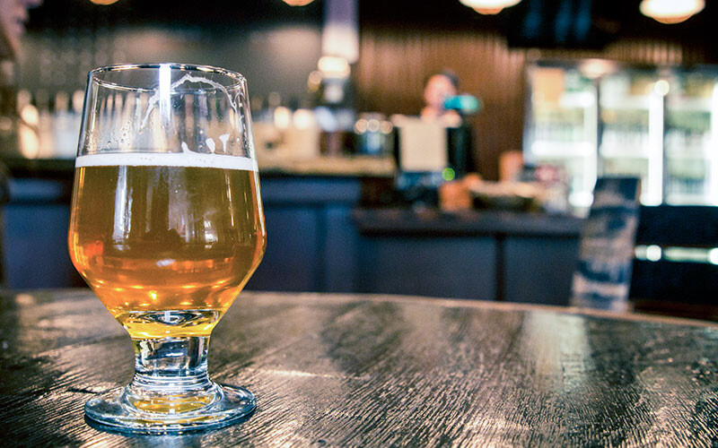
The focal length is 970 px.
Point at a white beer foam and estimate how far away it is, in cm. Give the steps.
Pixel: (166, 160)
Endpoints: (74, 160), (256, 162)
Apparent span = sqrt((256 - 74)**2 + (162 - 160)**2) = 182 px
Actual span ~ 7.7 cm
Distance = focal length * actual span / apparent span = 970 * 7.7 / 182 = 41.0 cm
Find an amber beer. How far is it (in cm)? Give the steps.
Pixel: (165, 237)
Endpoints: (72, 212), (258, 261)
Apparent span = sqrt((258 - 72)**2 + (261 - 212)**2) = 192 px
Actual span ~ 8.2 cm
Distance = focal length * actual span / apparent span = 970 * 8.2 / 192 = 41.4 cm
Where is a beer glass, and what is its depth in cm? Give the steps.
Pixel: (168, 233)
Endpoints: (162, 64), (170, 429)
Apparent span = sqrt((170 - 162)**2 + (429 - 64)**2) = 365 px
Actual span ~ 15.5 cm
Distance = focal length * actual span / apparent span = 970 * 15.5 / 365 = 41.2 cm
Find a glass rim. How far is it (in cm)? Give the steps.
Pixel: (157, 65)
Endpoints: (87, 74), (241, 74)
Apparent span = 241 - 87 = 154 px
Actual span ~ 6.7 cm
Distance = focal length * actual span / apparent span = 970 * 6.7 / 154 = 42.2 cm
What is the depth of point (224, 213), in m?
0.42
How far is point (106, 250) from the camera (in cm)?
41.1
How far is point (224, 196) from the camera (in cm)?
42.1
